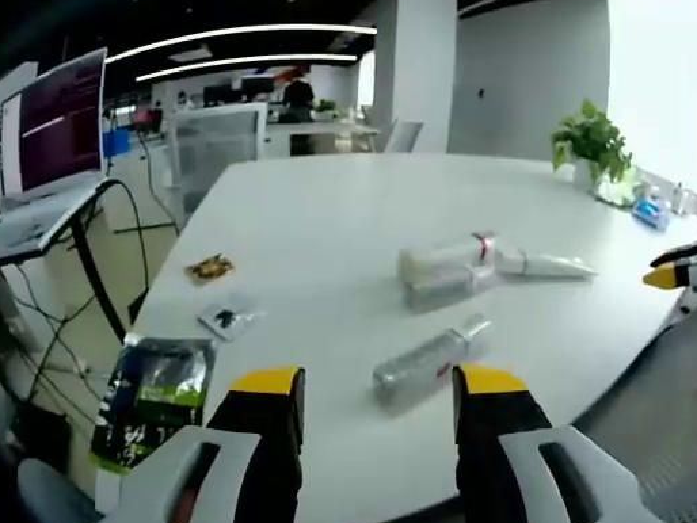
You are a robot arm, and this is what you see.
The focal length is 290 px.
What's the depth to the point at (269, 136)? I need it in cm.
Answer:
223.1 cm, roughly.
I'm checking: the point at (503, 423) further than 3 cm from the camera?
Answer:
yes
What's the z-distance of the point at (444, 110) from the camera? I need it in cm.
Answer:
The camera is 284.6 cm from the point at (444, 110).
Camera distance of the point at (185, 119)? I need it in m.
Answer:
Depth: 0.910 m.
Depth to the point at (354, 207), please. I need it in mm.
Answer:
I'd estimate 584 mm.
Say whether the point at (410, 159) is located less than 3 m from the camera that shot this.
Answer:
yes
